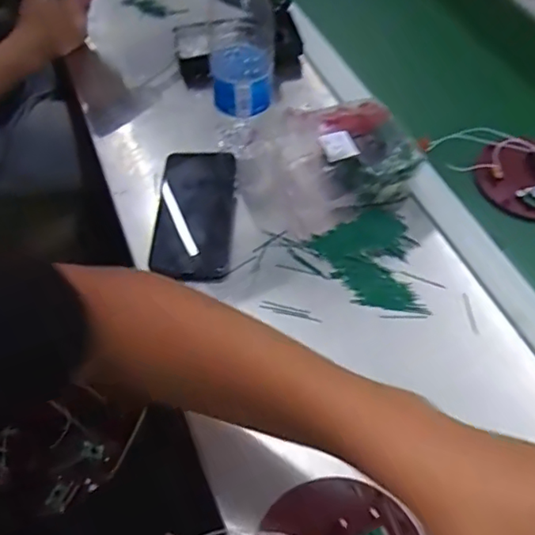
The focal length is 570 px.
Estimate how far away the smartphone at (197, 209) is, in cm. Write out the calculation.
Edge pixels: (200, 152), (187, 280)
Real span parallel to the image plane ≈ 13.4 cm
Span in pixels = √((200 − 187)² + (280 − 152)²) = 129 px
Distance from the camera = focal length × real span / span in pixels = 570 × 13.4 / 129 = 59.2 cm
